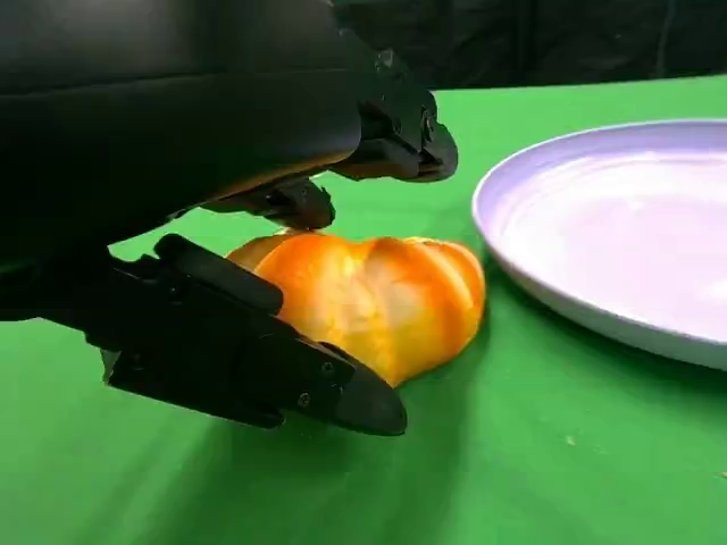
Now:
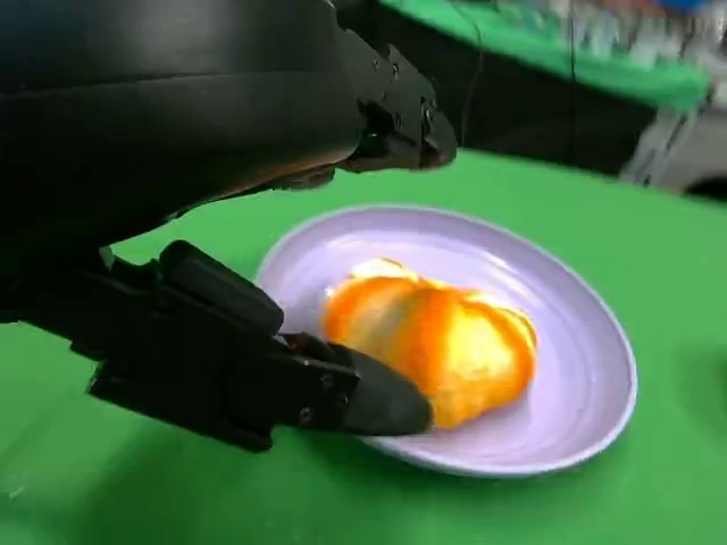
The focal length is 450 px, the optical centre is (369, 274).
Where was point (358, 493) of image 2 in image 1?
[636, 401]
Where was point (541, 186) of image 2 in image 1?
out of view
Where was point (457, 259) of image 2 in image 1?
[699, 170]
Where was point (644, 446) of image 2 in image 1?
out of view
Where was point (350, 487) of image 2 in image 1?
[623, 395]
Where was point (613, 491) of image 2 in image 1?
out of view
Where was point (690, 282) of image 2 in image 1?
out of view
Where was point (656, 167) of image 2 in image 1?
out of view
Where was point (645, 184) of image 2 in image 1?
out of view
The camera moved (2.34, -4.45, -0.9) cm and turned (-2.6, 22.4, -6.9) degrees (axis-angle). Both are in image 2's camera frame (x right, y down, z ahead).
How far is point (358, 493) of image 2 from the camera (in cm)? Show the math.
In image 1: (636, 401)
Lens distortion: small
Without the rotation = (636, 401) rotated by (2.6, -22.4, 6.9) degrees = (420, 382)
Disparity in y = 382 - 493 = -111 px
Pixels from centre = 382 - 274 = 108 px
Depth = (focal length * move down - pixels from centre * move ahead) / disparity = (450 * (-4.45) - 108 * (-0.9)) / (-111) = (-2002.5 - (-97.2)) / (-111) = -1905.3 / (-111) = 17.2 cm
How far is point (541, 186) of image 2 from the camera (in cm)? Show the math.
In image 1: out of view, so can't triangulate
Depth by eye: about 47.3 cm
